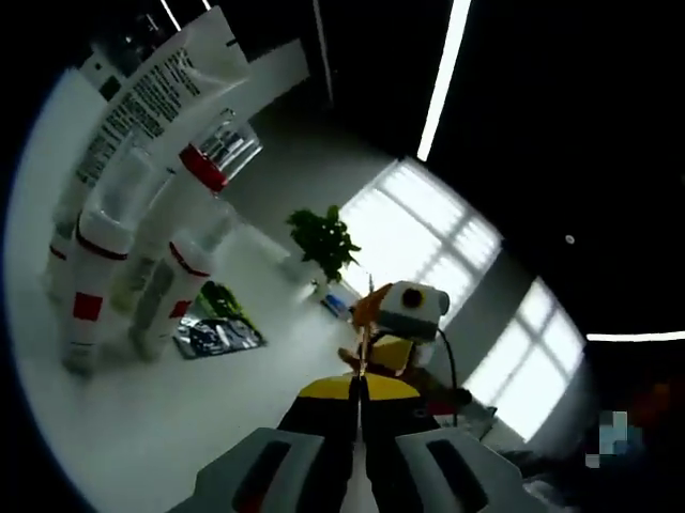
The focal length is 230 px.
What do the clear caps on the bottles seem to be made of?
They seem to be made of clear plastic.
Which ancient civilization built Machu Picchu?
Machu Picchu was built by the Inca.
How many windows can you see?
Two.
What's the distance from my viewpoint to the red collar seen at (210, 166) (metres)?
0.12 metres
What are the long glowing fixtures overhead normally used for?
They are normally used to light up a room.
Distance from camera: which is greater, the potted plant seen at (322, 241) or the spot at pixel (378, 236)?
The spot at pixel (378, 236)
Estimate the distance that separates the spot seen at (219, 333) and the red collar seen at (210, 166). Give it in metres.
0.17 metres
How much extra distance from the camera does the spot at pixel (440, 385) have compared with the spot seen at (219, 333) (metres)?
1.81 metres
